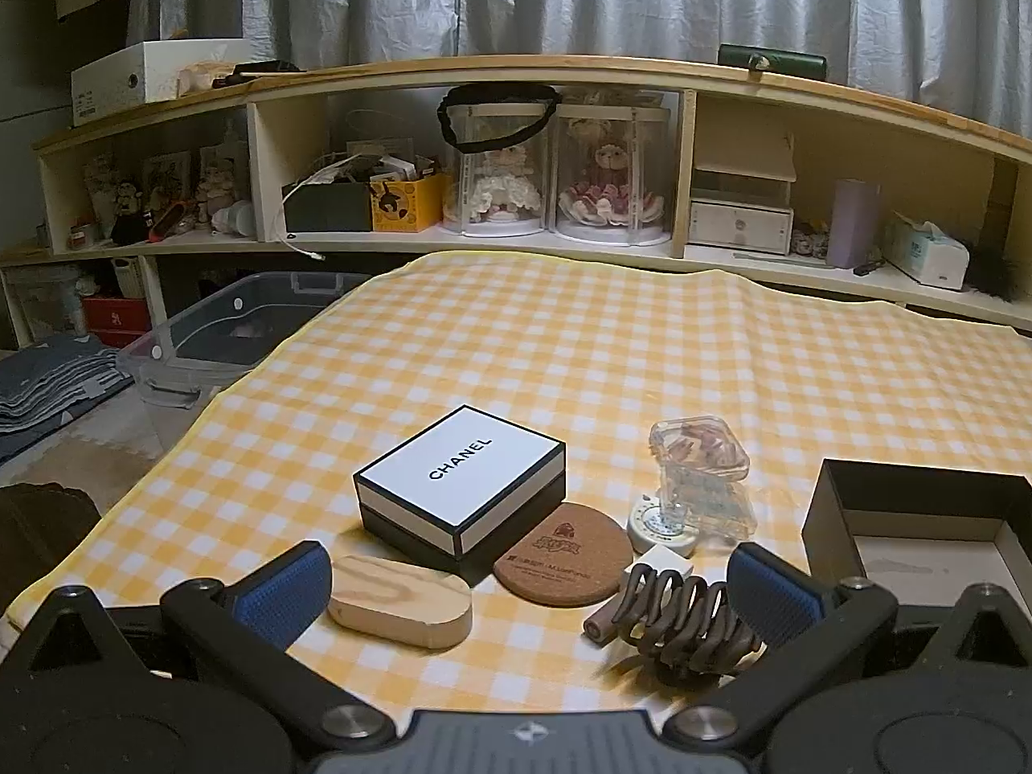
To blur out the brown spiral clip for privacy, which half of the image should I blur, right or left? Right
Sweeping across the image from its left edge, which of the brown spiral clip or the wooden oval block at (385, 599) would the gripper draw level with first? The wooden oval block
